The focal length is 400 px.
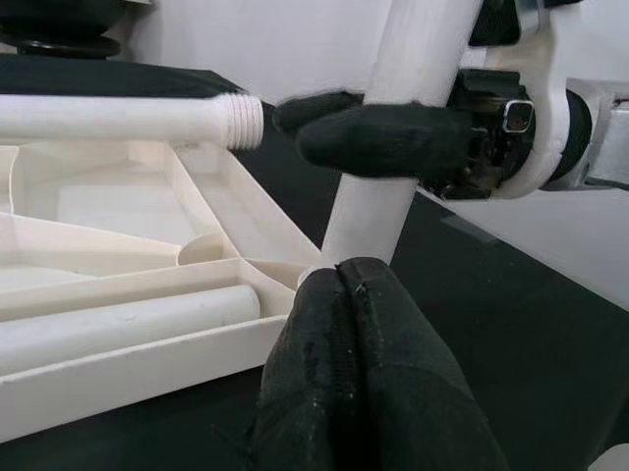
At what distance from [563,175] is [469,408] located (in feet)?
0.625

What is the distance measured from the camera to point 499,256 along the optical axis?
420 mm

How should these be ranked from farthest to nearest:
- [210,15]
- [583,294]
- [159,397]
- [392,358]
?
[210,15] > [583,294] > [159,397] > [392,358]

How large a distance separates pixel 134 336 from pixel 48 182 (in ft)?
0.770

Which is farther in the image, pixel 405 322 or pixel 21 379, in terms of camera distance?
pixel 21 379

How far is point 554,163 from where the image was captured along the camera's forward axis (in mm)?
189

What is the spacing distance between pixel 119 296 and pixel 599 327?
37.3cm

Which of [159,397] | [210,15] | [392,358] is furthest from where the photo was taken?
[210,15]

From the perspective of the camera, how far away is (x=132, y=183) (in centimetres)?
37.7

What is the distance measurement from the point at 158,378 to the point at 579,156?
0.758ft

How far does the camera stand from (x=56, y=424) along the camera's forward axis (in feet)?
0.569

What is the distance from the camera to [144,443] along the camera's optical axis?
0.179 metres

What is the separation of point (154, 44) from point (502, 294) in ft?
3.265

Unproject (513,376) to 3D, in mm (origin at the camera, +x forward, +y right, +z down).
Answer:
(268, 129, 90)

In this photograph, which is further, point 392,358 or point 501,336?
point 501,336

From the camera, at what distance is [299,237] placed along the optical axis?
0.290 metres

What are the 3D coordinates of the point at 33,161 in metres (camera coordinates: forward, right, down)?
(0.338, -0.239, -0.067)

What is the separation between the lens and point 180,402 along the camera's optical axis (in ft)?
0.659

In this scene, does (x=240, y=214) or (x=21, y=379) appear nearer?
(x=21, y=379)

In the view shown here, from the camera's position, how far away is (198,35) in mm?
857

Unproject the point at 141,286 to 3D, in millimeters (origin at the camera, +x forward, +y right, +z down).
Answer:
(225, -99, 25)

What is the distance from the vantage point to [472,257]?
1.323 feet

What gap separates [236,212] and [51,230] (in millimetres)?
158
